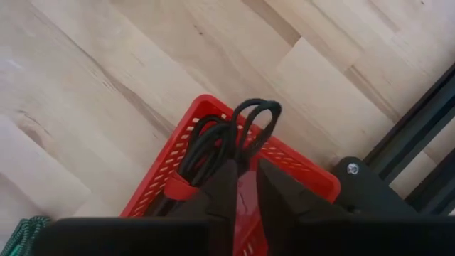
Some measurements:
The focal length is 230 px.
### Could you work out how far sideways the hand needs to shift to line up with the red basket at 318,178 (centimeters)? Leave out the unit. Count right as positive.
+5.4

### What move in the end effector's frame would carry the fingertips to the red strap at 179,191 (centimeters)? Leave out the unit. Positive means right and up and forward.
(-4.3, -4.1, +4.0)

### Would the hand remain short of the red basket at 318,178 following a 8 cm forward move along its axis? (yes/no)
No.

